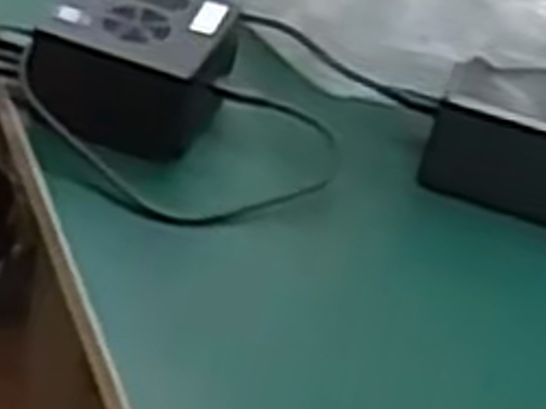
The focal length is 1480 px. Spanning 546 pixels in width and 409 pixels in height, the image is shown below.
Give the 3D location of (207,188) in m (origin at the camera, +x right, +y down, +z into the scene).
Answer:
(-0.029, -0.007, 0.669)

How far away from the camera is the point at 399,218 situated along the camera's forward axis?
70.2cm

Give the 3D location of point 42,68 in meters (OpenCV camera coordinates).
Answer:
(-0.104, -0.062, 0.667)

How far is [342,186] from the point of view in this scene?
0.692 metres

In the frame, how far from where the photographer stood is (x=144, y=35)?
2.186ft

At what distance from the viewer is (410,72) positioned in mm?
754

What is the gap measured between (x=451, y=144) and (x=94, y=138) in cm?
16.1

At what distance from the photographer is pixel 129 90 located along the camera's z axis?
2.192ft

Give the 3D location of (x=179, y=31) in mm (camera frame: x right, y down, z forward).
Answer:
(-42, -78, 672)

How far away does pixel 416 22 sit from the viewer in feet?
2.449

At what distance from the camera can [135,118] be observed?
67.1 centimetres

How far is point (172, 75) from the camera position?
0.656 m

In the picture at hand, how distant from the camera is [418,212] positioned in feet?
2.304
